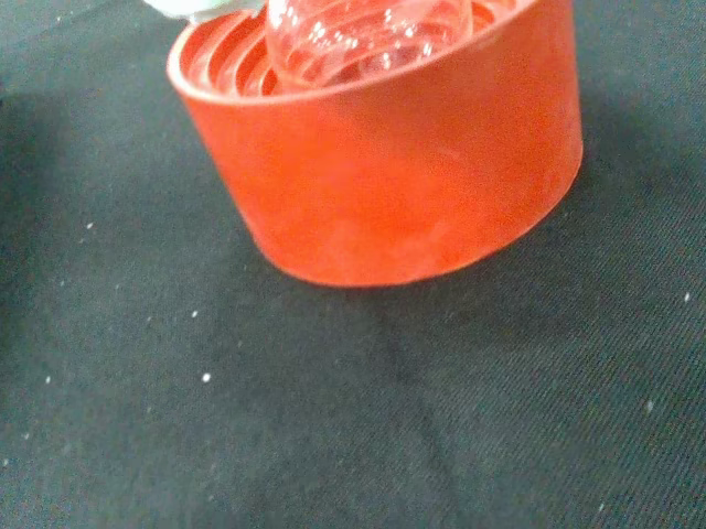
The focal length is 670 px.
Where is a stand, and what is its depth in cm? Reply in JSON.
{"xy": [396, 165], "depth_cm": 13.5}
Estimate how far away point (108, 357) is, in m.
0.165
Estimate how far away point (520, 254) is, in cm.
15.1
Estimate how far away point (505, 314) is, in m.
0.139
